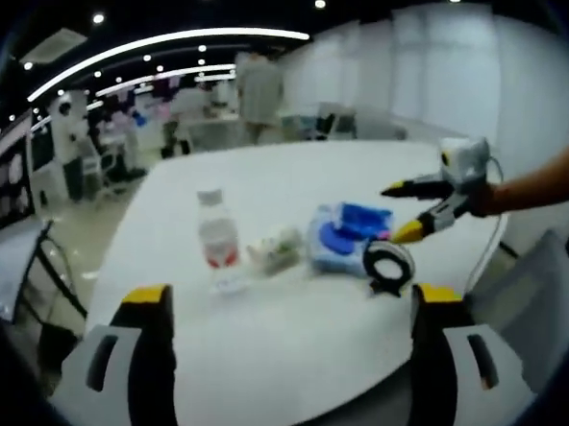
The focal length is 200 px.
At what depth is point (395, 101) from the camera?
2.288m

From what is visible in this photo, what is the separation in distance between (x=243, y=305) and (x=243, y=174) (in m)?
0.573

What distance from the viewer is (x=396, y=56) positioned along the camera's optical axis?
1940 mm

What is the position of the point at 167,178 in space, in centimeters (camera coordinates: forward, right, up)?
(74.4, -48.7, 13.6)

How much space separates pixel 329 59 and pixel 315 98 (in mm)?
958

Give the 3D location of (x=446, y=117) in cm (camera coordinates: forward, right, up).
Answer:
(165.6, 192.5, 111.7)

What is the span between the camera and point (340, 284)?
328mm

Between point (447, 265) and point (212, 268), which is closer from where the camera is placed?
point (212, 268)

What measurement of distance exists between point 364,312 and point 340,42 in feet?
14.255

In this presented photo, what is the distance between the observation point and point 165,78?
7.270ft

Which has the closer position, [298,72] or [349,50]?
[349,50]

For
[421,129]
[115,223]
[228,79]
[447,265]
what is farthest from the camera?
[228,79]

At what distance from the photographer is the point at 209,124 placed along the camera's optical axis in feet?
4.773

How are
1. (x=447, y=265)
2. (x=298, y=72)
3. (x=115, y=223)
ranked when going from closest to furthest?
(x=447, y=265) < (x=115, y=223) < (x=298, y=72)

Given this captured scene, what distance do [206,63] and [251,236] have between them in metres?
6.325

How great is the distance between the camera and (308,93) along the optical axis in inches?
163.70

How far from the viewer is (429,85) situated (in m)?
1.707

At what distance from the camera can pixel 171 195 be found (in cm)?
61.4

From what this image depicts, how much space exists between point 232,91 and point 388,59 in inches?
178.63

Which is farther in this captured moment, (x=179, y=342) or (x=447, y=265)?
(x=447, y=265)

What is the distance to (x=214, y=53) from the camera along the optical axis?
427.1 cm

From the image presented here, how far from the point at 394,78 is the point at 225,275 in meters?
3.208

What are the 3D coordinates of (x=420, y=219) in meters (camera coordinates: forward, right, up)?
(0.203, 0.160, -0.009)
